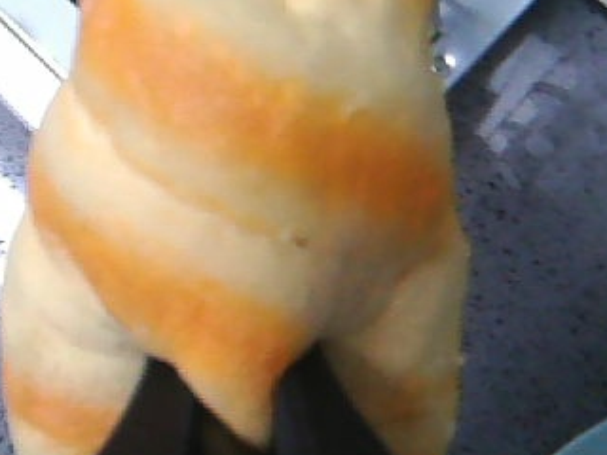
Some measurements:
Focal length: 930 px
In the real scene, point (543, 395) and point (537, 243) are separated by 1.9 in, point to point.
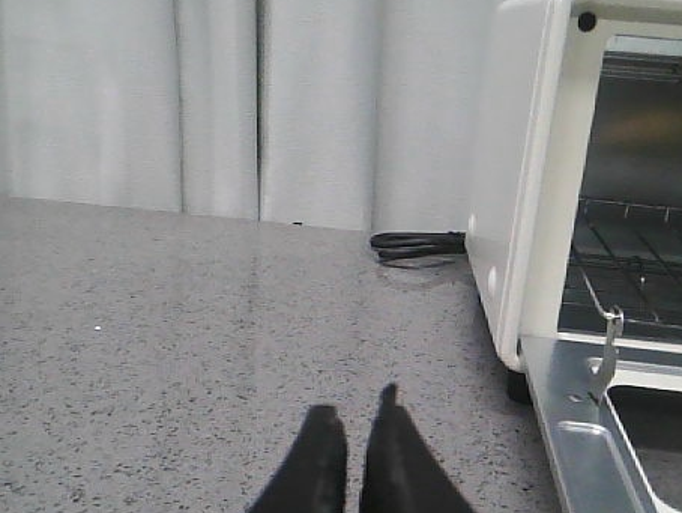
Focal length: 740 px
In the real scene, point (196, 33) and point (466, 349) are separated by 15.0 in, point to point.
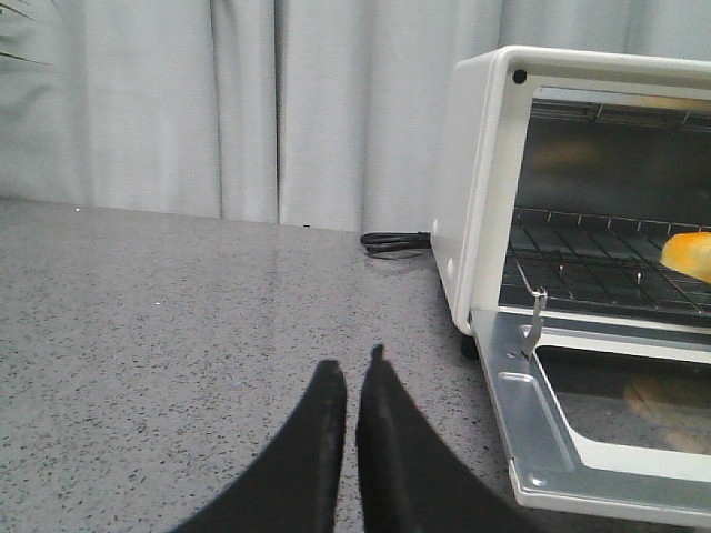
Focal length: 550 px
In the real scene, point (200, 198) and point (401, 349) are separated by 15.4 in, point to point.
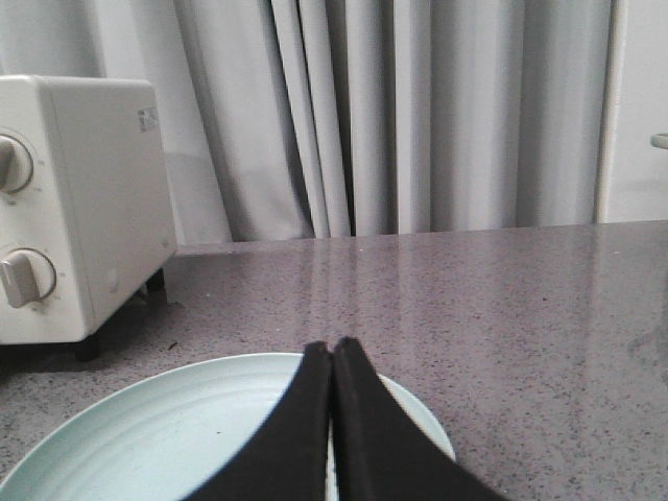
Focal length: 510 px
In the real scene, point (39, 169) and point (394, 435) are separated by 12.7 in, point to point.
